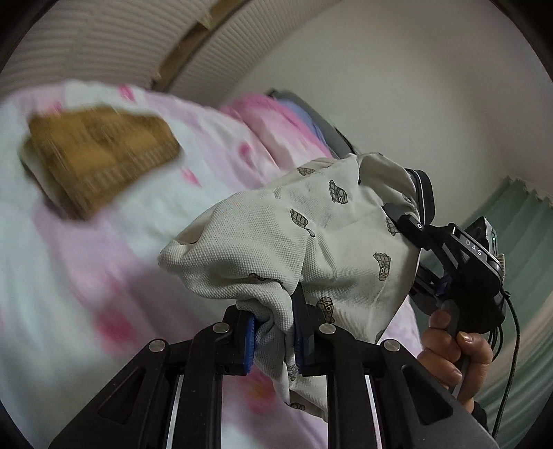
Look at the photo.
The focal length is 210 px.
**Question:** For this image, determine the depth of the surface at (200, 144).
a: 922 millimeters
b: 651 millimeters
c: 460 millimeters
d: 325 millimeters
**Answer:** c

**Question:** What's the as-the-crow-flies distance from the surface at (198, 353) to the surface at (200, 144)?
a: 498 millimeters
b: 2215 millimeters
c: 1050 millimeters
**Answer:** a

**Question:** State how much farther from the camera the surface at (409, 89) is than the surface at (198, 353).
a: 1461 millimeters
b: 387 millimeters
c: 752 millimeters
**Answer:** a

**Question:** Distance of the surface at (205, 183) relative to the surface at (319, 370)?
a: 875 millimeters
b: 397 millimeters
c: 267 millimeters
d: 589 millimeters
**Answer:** b

